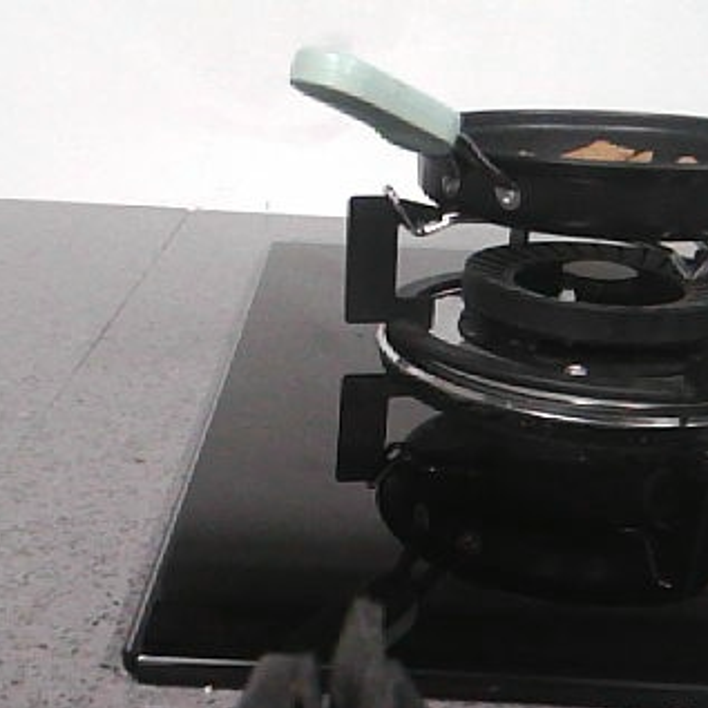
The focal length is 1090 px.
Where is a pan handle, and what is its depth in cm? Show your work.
Position in the image: (421, 123)
Edges: (296, 58), (454, 142)
Span in the image = √((454 − 296)² + (142 − 58)²) = 179 px
True span ≈ 5.8 cm
Depth = focal length × true span ÷ span in the image = 1090 × 5.8 ÷ 179 = 35.3 cm
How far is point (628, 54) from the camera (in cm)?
66.2
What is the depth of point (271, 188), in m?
0.703
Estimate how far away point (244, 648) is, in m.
0.257
